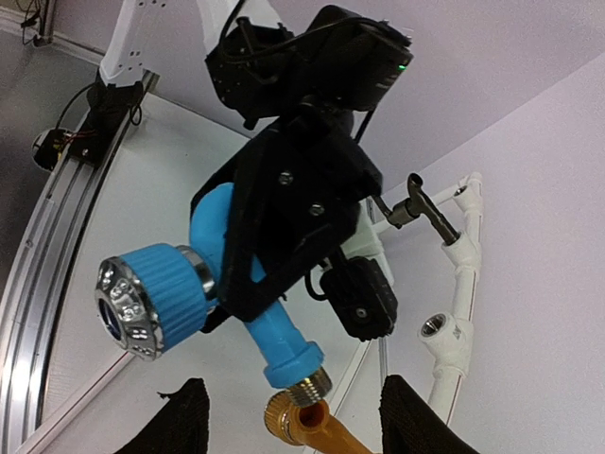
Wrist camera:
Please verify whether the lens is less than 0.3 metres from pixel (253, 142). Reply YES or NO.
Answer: YES.
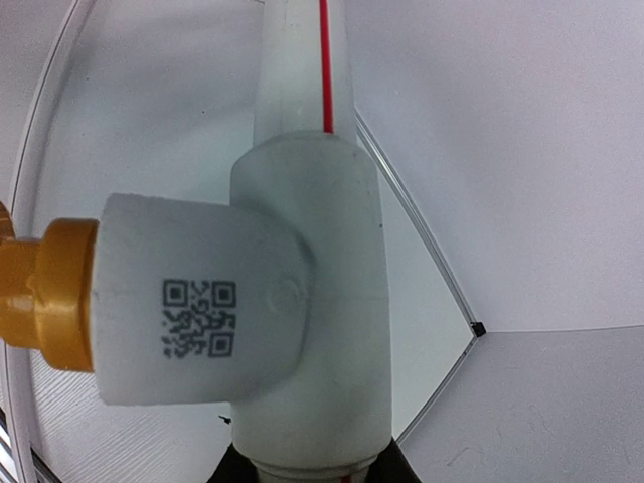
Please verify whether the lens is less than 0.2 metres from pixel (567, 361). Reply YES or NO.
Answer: NO.
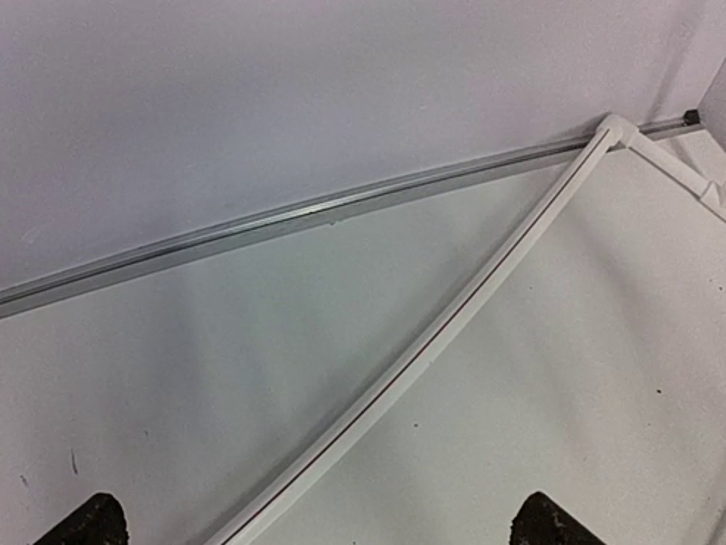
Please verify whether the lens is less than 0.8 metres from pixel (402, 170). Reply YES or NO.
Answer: YES.
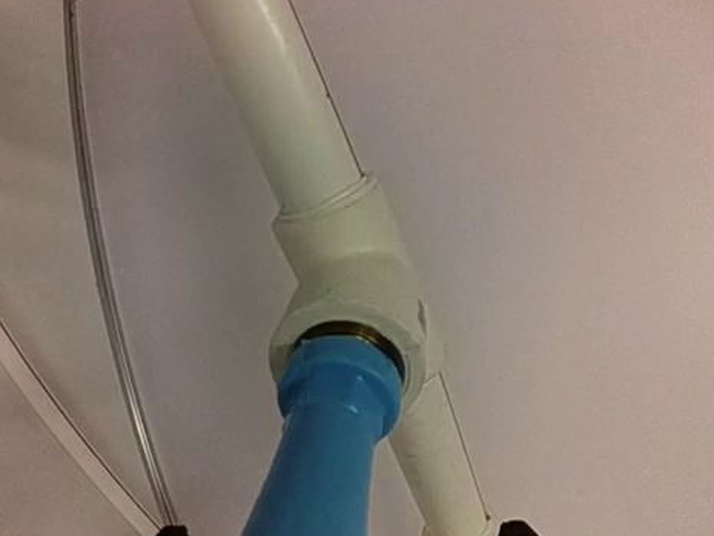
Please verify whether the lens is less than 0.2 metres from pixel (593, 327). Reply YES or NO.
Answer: NO.
